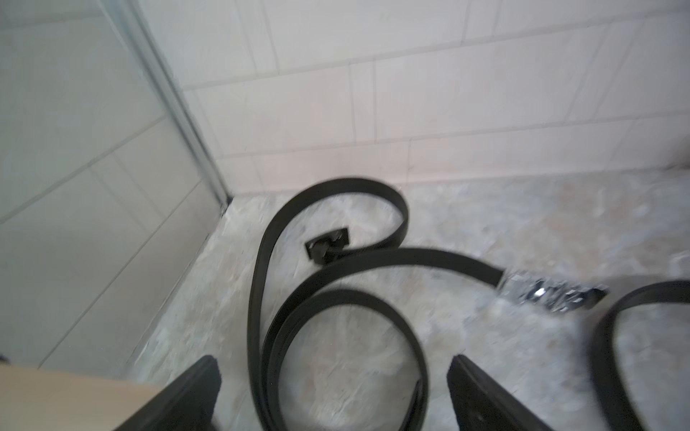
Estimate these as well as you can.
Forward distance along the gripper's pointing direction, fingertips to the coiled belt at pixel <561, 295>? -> approximately 0.120 m
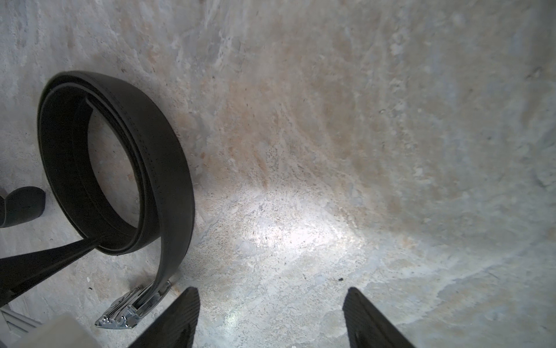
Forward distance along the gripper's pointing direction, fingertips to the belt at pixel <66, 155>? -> approximately 0.126 m
